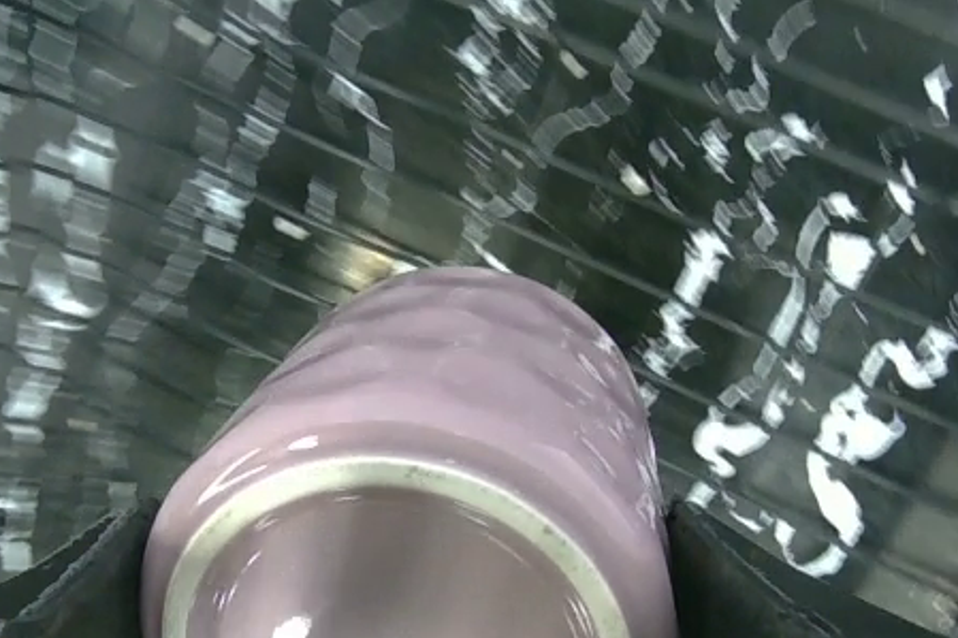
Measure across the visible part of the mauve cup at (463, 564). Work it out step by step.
Physical size ≈ 7.5 cm
Edges: (143, 602), (662, 542)
Apparent size = sqrt((662 - 143)^2 + (602 - 542)^2) = 522 px
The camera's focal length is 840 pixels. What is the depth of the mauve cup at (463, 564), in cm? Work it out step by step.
Depth = focal length * physical size / apparent size = 840 * 7.5 / 522 = 12.1 cm
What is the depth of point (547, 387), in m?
0.126
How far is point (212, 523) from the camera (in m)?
0.113
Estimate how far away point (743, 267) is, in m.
0.303
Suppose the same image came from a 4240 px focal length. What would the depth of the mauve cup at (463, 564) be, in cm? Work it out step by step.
Depth = focal length * physical size / apparent size = 4240 * 7.5 / 522 = 60.9 cm
